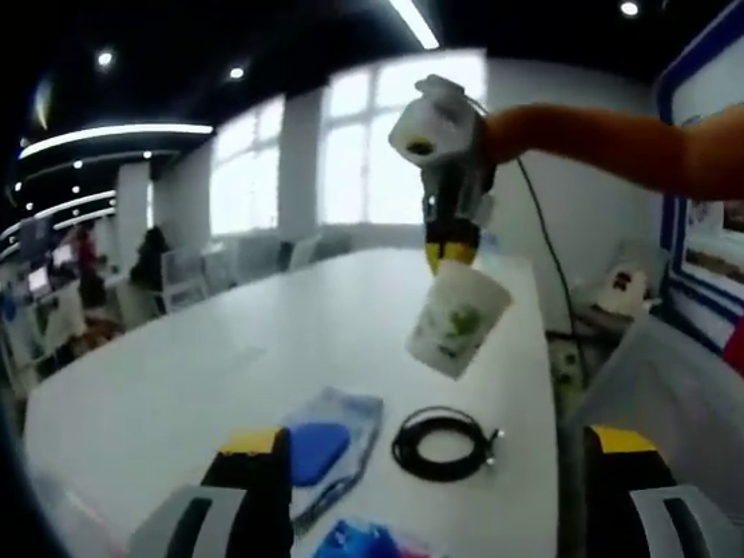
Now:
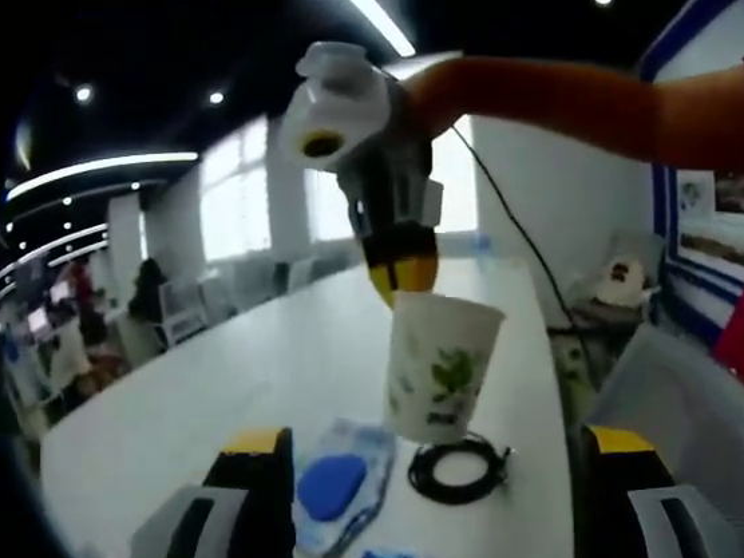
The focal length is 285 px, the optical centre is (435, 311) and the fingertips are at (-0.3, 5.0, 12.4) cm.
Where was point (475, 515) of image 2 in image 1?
[457, 494]
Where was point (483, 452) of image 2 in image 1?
[470, 433]
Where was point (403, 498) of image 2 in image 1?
[384, 471]
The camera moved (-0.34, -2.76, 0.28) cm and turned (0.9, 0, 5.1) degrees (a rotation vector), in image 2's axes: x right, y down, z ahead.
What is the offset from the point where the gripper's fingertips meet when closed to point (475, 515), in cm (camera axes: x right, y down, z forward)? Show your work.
Same point in image 1: (457, 494)
Lens distortion: too large to triangulate
Depth by eye ~ 24.9 cm
Right of the camera ~ 4.4 cm
Down from the camera ~ 22.2 cm
Offset = (right, down, depth) - fingertips = (4.4, 22.2, 24.9) - (-0.3, 5.0, 12.4) = (4.7, 17.2, 12.5) cm
Is that point where the fingertips would close? no
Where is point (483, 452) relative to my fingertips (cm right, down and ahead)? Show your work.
Same point in image 1: (470, 433)
Lens distortion: too large to triangulate
Depth by eye ~ 33.1 cm
Right of the camera ~ 6.2 cm
Down from the camera ~ 18.2 cm
Offset = (right, down, depth) - fingertips = (6.2, 18.2, 33.1) - (-0.3, 5.0, 12.4) = (6.5, 13.2, 20.7) cm
Is that point where the fingertips would close? no
